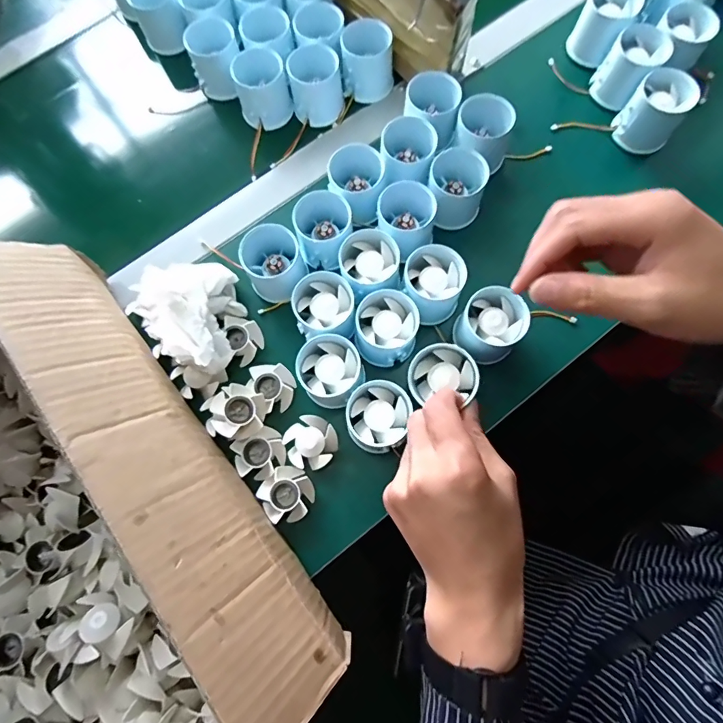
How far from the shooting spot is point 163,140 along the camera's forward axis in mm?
805

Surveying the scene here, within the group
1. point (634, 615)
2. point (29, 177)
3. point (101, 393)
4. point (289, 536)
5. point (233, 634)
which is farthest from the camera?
point (29, 177)

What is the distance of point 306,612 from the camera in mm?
290

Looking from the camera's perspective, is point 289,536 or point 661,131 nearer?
point 289,536

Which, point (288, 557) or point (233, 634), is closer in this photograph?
point (233, 634)

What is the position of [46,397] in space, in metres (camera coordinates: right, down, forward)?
(-0.201, 0.023, 0.278)

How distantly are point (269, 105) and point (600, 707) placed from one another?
0.627m

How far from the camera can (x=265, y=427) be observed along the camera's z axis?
0.373m

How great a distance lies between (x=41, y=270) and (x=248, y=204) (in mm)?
195

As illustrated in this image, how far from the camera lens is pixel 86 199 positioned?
77.9cm

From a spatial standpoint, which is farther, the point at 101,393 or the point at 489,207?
the point at 489,207

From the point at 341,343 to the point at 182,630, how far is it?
217mm

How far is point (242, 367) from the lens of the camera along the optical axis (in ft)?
1.310

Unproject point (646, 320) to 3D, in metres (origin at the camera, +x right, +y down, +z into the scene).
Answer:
(0.155, -0.022, 0.238)

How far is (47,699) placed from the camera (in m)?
0.300

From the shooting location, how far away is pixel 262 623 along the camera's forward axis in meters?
0.269

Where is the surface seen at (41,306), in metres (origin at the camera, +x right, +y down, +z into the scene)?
(-0.232, -0.040, 0.317)

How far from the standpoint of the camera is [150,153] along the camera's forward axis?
31.70 inches

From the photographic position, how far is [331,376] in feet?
1.174

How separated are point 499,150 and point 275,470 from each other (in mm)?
382

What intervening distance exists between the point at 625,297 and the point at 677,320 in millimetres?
29

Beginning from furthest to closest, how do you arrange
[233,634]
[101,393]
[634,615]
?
1. [634,615]
2. [101,393]
3. [233,634]

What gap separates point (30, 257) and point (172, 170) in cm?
59.0
